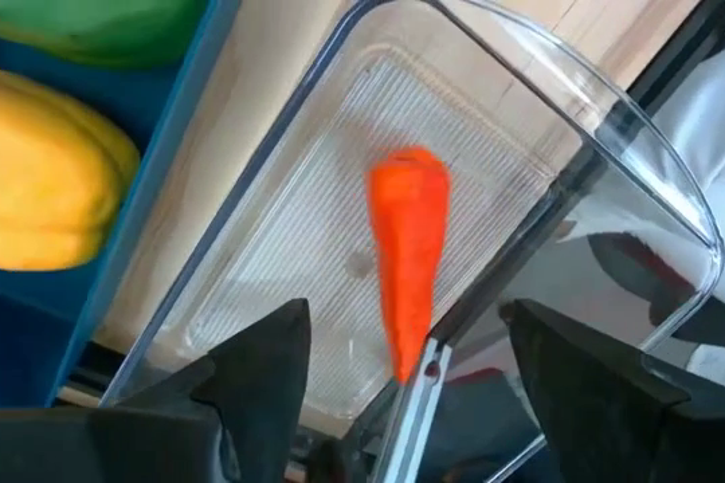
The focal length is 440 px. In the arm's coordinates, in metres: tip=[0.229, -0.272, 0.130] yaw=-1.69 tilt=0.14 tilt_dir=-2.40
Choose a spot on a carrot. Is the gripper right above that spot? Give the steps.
Carrot: pixel (410, 179)
Where the gripper would land: (362, 171)
Offset right in the picture ≈ 0.017 m
Offset up in the picture ≈ 0.008 m
Picture right, in the arm's axes = (cos(yaw), sin(yaw)) = (cos(-1.69), sin(-1.69)) = (-0.119, -0.993)
Picture up, in the arm's axes = (-sin(yaw), cos(yaw)) = (0.993, -0.119)
Move = offset right × picture right + offset up × picture up = 0.017 × (-0.119, -0.993) + 0.008 × (0.993, -0.119) = (0.006, -0.018) m
Target = tip + move = (0.229, -0.272) + (0.006, -0.018) = (0.235, -0.290) m
Distance to move = √(0.006² + (-0.018)²) = 0.019 m
Lined up (within 0.02 m)? 0.019 < 0.02, so yes
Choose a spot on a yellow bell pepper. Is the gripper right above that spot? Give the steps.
Yellow bell pepper: pixel (36, 160)
Where the gripper would land: (362, 171)
Offset right in the picture ≈ -0.125 m
Offset up in the picture ≈ 0.026 m
Picture right, in the arm's axes = (cos(yaw), sin(yaw)) = (cos(-1.69), sin(-1.69)) = (-0.119, -0.993)
Picture up, in the arm's axes = (-sin(yaw), cos(yaw)) = (0.993, -0.119)
Move = offset right × picture right + offset up × picture up = -0.125 × (-0.119, -0.993) + 0.026 × (0.993, -0.119) = (0.041, 0.121) m
Target = tip + move = (0.229, -0.272) + (0.041, 0.121) = (0.270, -0.151) m
Distance to move = √(0.041² + 0.121²) = 0.128 m
Lined up (within 0.02 m)? 0.128 ≥ 0.02, so no
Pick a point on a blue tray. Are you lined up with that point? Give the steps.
Blue tray: pixel (19, 319)
Where the gripper would land: (362, 171)
Offset right in the picture ≈ -0.197 m
Offset up in the picture ≈ -0.077 m
Picture right, in the arm's axes = (cos(yaw), sin(yaw)) = (cos(-1.69), sin(-1.69)) = (-0.119, -0.993)
Picture up, in the arm's axes = (-sin(yaw), cos(yaw)) = (0.993, -0.119)
Move = offset right × picture right + offset up × picture up = -0.197 × (-0.119, -0.993) + (-0.077) × (0.993, -0.119) = (-0.053, 0.205) m
Target = tip + move = (0.229, -0.272) + (-0.053, 0.205) = (0.176, -0.067) m
Distance to move = √((-0.053)² + 0.205²) = 0.212 m
Lined up (within 0.02 m)? 0.212 ≥ 0.02, so no
